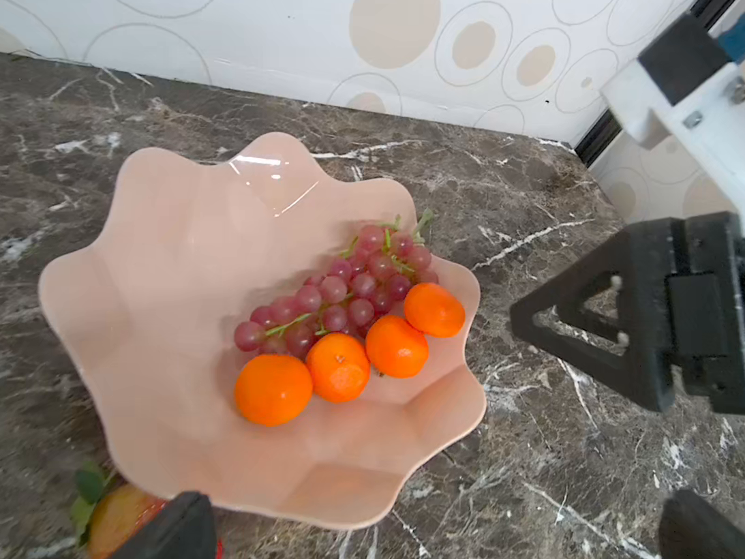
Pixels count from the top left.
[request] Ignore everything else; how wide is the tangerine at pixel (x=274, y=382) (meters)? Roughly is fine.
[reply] 0.04 meters.
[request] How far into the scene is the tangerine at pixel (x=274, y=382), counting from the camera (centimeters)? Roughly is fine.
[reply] 26 centimeters.
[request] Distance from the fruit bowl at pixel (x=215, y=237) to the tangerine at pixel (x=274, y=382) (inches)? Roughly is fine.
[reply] 4 inches.
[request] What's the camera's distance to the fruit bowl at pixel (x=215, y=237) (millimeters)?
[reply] 318 millimeters.
